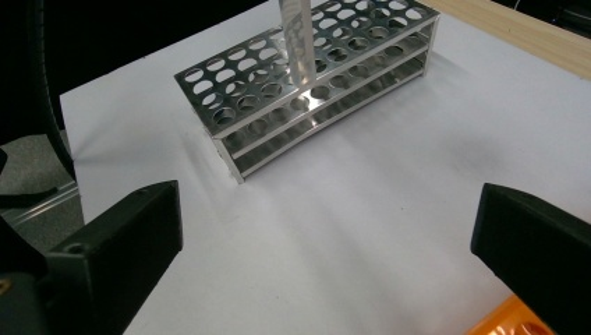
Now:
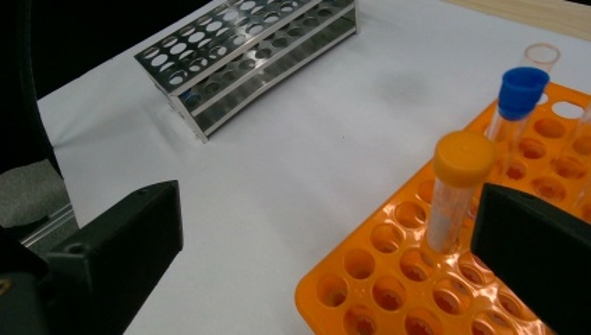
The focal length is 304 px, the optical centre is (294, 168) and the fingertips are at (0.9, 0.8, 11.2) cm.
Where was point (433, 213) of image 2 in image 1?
out of view
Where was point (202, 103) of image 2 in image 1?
[246, 146]
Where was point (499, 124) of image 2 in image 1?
out of view
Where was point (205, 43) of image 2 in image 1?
[257, 76]
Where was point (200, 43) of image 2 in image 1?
[251, 74]
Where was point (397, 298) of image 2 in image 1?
out of view
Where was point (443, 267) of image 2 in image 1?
out of view
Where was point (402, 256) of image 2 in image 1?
out of view
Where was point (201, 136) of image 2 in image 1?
[237, 175]
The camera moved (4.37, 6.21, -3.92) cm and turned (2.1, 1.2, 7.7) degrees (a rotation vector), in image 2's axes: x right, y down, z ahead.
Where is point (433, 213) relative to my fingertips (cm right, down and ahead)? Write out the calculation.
In image 1: out of view, so can't triangulate
Estimated depth ≈ 14.8 cm
Right of the camera = (x − centre x) × depth / focal length = (433 − 294) × 14.8 / 304 = 6.8 cm
Down from the camera = (y − centre y) × depth / focal length = (213 − 168) × 14.8 / 304 = 2.2 cm
From the fingertips = (right, down, depth) − fingertips = (6.8, 2.2, 14.8) − (0.9, 0.8, 11.2) = (5.9, 1.4, 3.6) cm
Would the fingertips close on that exact spot? no
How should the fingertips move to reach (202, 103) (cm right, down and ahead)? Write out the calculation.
In image 1: (246, 146)
Lens distortion: small
Without the rotation = (246, 146) rotated by (-2.1, -1.2, -7.7) degrees = (238, 164)
Disparity in y = 164 − 103 = 61 px
Pixels from centre = 164 − 168 = -4 px
Depth = (focal length × move down − pixels from centre × move ahead) / disparity = (304 × 6.21 − (-4) × (-3.92)) / 61 = (1887.84 − 15.68) / 61 = 1872.16 / 61 = 30.7 cm
Right of the camera = (x − centre x) × depth / focal length = (202 − 294) × 30.7 / 304 = -9.3 cm
Down from the camera = (y − centre y) × depth / focal length = (103 − 168) × 30.7 / 304 = -6.6 cm
From the fingertips = (right, down, depth) − fingertips = (-9.3, -6.6, 30.7) − (0.9, 0.8, 11.2) = (-10.2, -7.4, 19.5) cm
Would the fingertips close on that exact spot? no
